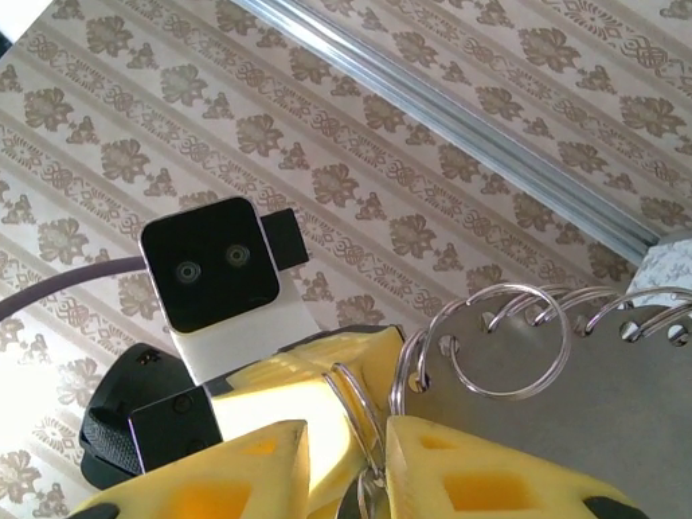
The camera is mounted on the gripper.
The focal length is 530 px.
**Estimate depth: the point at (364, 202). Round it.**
About 77 cm.

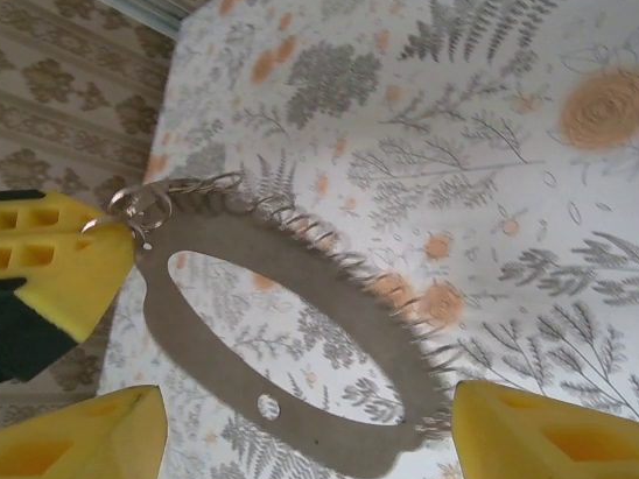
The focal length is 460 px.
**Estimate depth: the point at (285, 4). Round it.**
About 51 cm.

